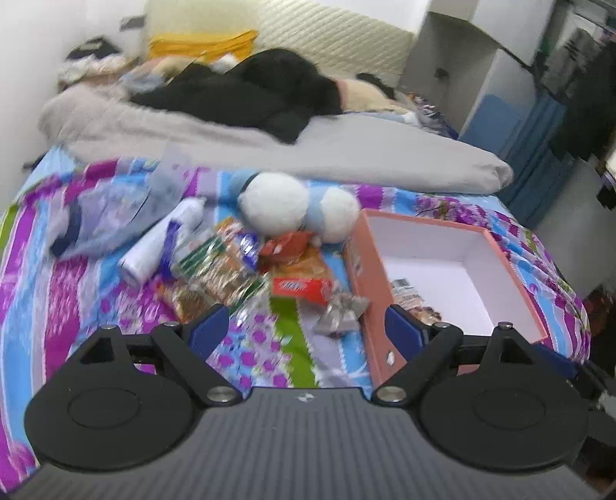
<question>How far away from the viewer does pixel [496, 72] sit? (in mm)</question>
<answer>1468 mm</answer>
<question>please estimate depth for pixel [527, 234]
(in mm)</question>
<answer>893 mm</answer>
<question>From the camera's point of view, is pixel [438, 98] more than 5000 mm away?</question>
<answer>nope</answer>
